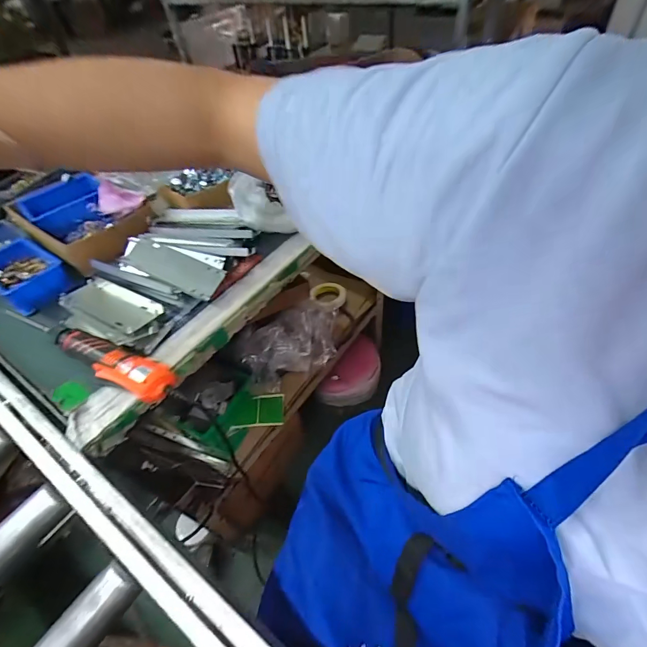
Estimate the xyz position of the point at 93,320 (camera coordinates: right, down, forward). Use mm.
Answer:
(-357, -4, 574)

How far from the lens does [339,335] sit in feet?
3.40

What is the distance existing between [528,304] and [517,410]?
0.05 metres

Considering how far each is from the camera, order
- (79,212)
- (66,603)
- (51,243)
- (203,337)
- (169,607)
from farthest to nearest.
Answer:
(66,603) > (79,212) > (51,243) > (203,337) > (169,607)

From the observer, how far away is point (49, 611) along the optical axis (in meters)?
0.85

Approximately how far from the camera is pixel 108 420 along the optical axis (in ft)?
1.58

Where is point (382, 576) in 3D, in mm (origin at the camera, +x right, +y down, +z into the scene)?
(66, 282, 401)

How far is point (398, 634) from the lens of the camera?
1.355 feet

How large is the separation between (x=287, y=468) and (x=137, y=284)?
0.89 metres

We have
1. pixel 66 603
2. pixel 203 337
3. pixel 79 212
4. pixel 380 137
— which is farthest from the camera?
pixel 66 603

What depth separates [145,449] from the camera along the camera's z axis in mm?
833

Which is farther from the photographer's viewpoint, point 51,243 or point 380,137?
point 51,243

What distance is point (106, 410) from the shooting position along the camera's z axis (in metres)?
0.48

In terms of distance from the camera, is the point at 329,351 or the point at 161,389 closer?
the point at 161,389

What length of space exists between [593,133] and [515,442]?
0.13 m

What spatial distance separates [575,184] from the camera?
130 millimetres

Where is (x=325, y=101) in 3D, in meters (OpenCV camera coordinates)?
(0.001, -0.121, 0.200)

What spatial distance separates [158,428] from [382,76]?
911 mm

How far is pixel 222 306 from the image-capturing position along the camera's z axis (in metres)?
0.60

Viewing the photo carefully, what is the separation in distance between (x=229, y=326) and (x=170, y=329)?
90 millimetres

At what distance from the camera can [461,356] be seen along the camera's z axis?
17.4cm

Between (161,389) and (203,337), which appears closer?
(161,389)

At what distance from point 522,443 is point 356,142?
0.17m
